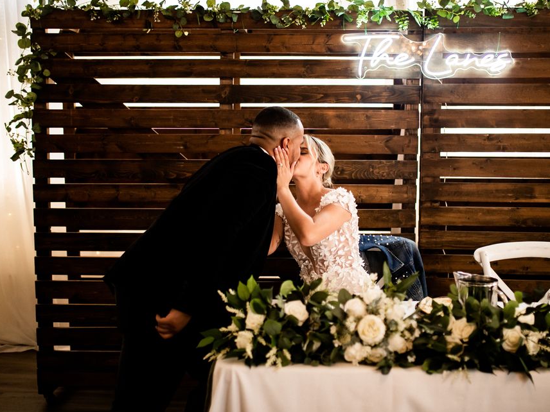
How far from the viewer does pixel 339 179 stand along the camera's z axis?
127 inches

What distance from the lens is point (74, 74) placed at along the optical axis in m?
3.19

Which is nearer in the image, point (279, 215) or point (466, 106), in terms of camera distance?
point (279, 215)

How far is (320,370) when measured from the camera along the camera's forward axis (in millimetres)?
1426

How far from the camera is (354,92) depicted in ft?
10.3

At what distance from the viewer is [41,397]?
329 centimetres

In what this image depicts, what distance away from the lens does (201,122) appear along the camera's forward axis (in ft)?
10.4

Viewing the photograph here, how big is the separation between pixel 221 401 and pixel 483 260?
6.21 ft

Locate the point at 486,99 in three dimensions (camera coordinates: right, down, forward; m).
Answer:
(1.43, -0.72, 3.15)

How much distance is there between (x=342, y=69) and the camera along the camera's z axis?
314cm

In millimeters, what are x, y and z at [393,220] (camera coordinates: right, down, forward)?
(816, 99, 3212)

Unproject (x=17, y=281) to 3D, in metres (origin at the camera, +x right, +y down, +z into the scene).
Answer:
(-2.27, 0.67, 4.15)

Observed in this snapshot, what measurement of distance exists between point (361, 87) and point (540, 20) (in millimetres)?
1266

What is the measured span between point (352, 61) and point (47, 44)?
2068 mm

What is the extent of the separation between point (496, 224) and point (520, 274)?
43 centimetres

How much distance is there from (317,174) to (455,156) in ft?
4.27

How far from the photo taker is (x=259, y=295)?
1549 mm

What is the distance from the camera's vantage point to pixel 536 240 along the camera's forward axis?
322 cm

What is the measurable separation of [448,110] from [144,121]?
2072 millimetres
